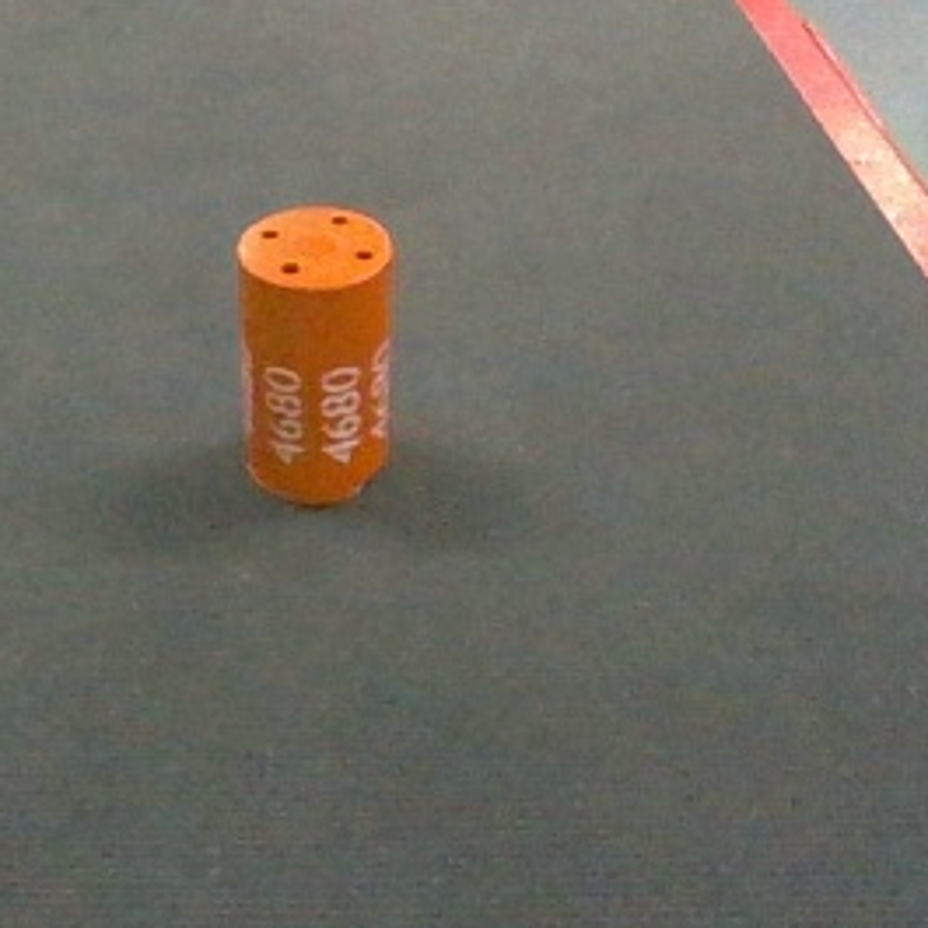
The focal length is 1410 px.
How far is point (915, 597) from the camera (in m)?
0.40
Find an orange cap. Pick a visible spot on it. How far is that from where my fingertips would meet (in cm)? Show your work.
Where the fingertips would meet: at (468, 592), depth ≈ 10.1 cm
Orange cap: at (309, 264), depth ≈ 39.6 cm
Forward = object depth - fingertip depth = 39.6 - 10.1 = 29.5 cm
Right of the fingertips ≈ -1.8 cm
Down from the fingertips ≈ -2.6 cm
Distance = sqrt(forward^2 + right^2 + down^2) = sqrt(29.5^2 + (-1.8)^2 + (-2.6)^2) = 29.7 cm
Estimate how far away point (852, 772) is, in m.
0.34
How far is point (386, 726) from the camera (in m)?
0.36
